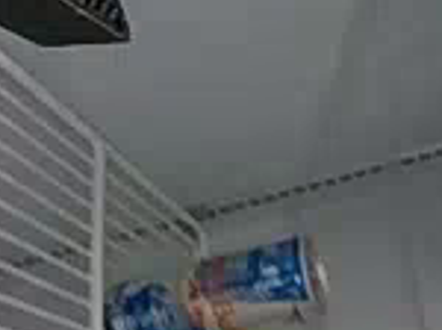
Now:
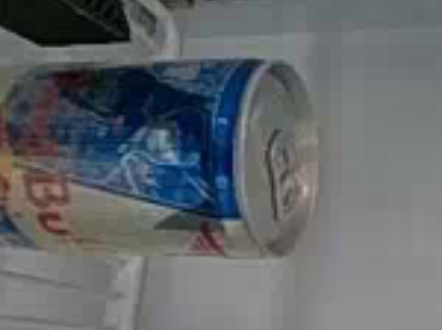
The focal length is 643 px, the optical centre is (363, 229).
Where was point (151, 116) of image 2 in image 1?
[263, 267]
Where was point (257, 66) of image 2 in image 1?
[298, 238]
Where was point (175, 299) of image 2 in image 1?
out of view
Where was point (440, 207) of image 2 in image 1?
[385, 297]
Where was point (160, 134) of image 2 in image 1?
[269, 273]
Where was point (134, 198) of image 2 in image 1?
[263, 303]
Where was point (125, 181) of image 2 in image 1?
[258, 296]
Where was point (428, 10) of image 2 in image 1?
[351, 190]
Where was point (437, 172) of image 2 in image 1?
[379, 278]
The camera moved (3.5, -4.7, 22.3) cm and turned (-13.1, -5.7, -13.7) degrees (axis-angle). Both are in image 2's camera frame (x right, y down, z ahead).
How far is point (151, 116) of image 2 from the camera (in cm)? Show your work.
In image 1: (263, 267)
Lens distortion: small
Without the rotation = (263, 267) rotated by (13.1, 5.7, 13.7) degrees = (338, 103)
Parallax in x = 338 - 151 = 187 px
Pixels from centre = 338 - 363 = -25 px
Depth = (focal length * move right - pixels from centre * move ahead) / parallax = (643 * 3.5 - (-25) * 22.3) / 187 = (2250.5 - (-557.5)) / 187 = 2808 / 187 = 15.0 cm
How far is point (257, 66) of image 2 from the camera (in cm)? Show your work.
In image 1: (298, 238)
Lens distortion: small
Without the rotation = (298, 238) rotated by (13.1, 5.7, 13.7) degrees = (379, 82)
Parallax in x = 379 - 257 = 122 px
Pixels from centre = 379 - 363 = 16 px
Depth = (focal length * move right - pixels from centre * move ahead) / parallax = (643 * 3.5 - 16 * 22.3) / 122 = (2250.5 - 356.8) / 122 = 1893.7 / 122 = 15.5 cm
